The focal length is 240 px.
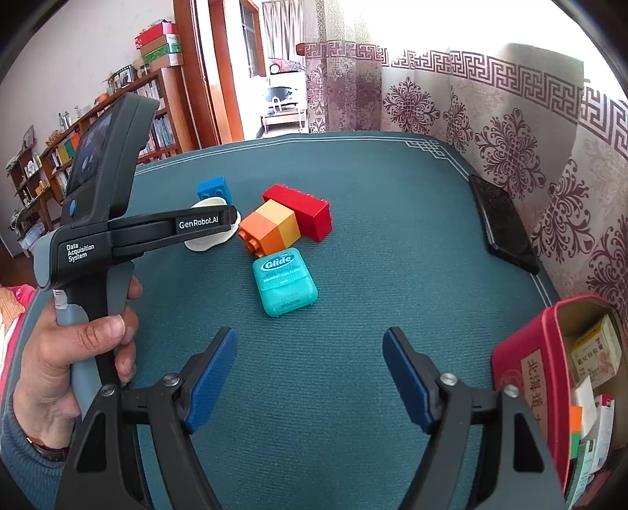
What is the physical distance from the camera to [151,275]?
0.683ft

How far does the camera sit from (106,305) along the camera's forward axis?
4.11 inches

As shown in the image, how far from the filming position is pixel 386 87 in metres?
0.422

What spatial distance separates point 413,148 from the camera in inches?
13.96

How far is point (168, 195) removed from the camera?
1.019 ft

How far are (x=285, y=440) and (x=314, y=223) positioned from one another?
158 millimetres

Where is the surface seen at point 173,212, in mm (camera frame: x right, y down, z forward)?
(-77, -32, 117)

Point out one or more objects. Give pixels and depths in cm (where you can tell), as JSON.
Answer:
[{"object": "red box", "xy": [525, 365]}, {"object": "black phone", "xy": [502, 224], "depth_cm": 20.5}, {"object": "bricks", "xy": [271, 229], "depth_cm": 18.5}, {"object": "teal floss box", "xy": [284, 282], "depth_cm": 17.0}]

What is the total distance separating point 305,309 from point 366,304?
43 millimetres

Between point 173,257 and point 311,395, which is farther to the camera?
point 173,257

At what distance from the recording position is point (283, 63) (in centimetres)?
343.2

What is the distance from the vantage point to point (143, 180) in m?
0.380

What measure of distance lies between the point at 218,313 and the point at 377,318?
4.71 inches

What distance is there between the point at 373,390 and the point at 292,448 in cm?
6.1

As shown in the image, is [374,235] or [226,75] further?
[226,75]

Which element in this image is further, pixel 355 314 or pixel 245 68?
pixel 245 68

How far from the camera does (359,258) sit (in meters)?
0.197

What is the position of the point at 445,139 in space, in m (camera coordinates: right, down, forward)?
(0.272, -0.259, 0.380)
